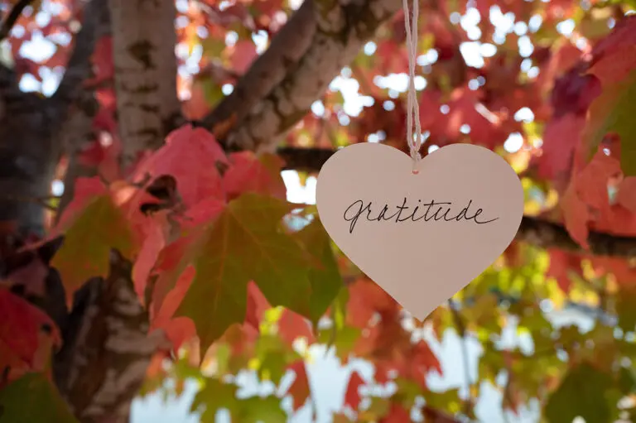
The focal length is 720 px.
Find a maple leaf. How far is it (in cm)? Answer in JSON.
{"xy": [237, 271], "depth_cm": 35.5}
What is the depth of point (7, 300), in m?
0.445
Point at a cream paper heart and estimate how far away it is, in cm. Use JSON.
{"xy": [420, 217], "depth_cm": 31.5}
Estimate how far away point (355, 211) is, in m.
0.317
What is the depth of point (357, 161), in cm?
31.6
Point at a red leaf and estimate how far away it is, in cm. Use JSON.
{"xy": [589, 195], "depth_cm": 38.2}
